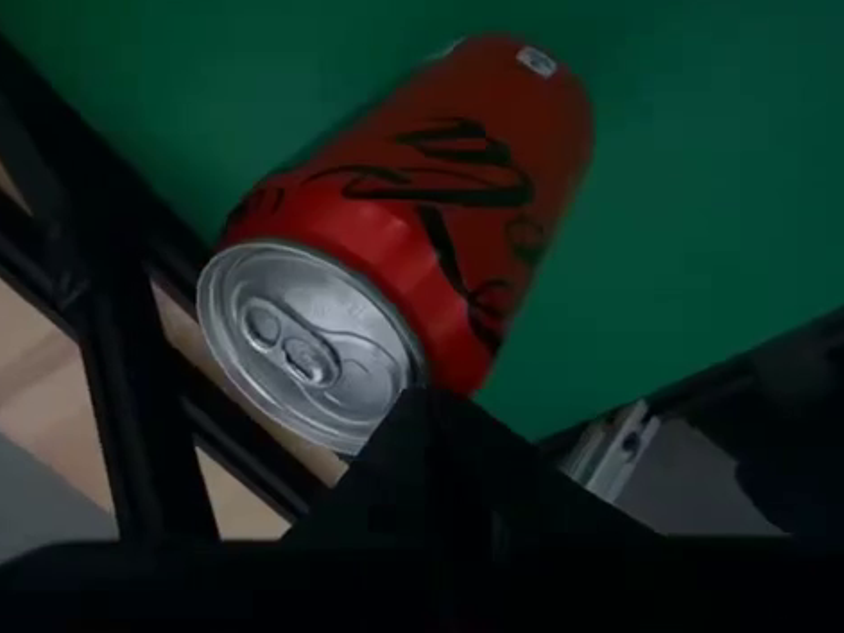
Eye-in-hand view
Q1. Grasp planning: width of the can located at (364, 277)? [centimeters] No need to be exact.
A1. 5 cm.

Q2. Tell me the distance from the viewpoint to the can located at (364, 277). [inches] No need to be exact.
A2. 4 in.

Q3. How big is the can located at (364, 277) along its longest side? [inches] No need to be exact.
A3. 4 in.

